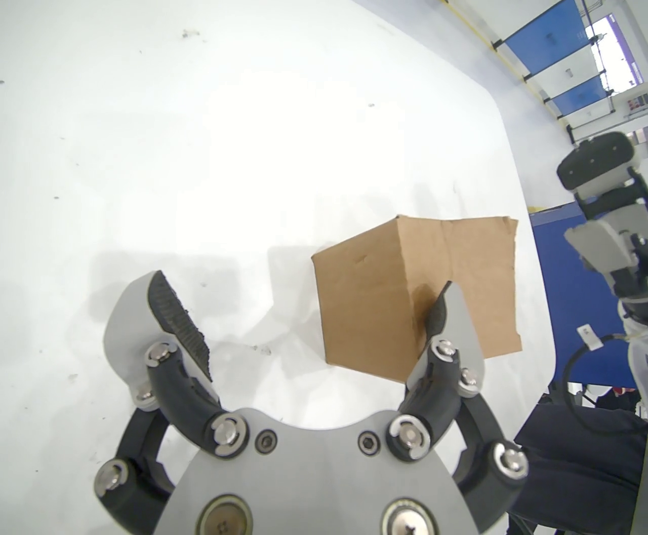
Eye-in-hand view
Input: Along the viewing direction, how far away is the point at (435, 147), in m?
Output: 0.308 metres.
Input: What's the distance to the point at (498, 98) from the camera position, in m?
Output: 2.525 metres.
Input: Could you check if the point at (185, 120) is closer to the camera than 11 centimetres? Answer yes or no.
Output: No.
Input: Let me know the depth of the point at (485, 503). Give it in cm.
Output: 5.6 centimetres.
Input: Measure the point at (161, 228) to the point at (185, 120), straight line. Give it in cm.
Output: 7.2 centimetres.
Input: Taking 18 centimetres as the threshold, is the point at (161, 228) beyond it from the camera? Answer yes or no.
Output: No.
